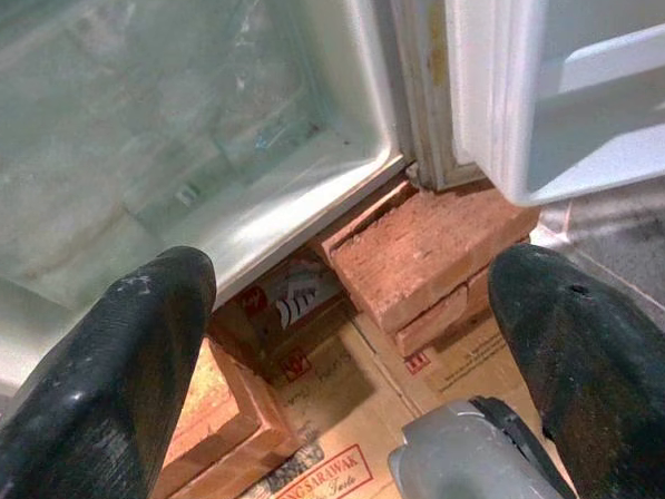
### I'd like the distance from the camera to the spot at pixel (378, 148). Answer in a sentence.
It's about 46.3 cm away.

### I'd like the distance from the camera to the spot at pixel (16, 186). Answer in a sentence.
It's about 36.7 cm away.

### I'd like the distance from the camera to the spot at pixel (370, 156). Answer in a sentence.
It's about 46.7 cm away.

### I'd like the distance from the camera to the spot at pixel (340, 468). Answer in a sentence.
It's about 56.0 cm away.

